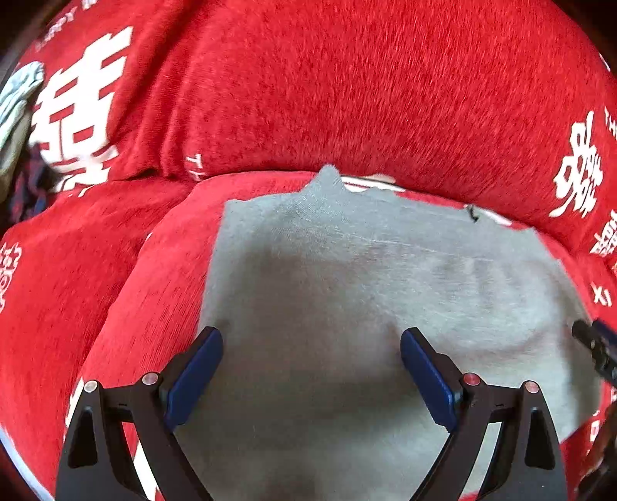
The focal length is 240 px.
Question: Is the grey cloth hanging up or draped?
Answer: It is draped over the red surface.

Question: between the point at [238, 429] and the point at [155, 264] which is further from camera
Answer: The point at [155, 264]

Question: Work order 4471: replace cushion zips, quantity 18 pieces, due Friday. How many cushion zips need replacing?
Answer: 18 pieces

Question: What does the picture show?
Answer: A grey cloth is draped over a red sofa-like surface with white Chinese characters, with dark gripper fingers with blue pads in the foreground.

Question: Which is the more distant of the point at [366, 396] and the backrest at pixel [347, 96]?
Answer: The backrest at pixel [347, 96]

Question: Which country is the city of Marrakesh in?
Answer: Morocco

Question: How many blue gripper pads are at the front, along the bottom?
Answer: There are two.

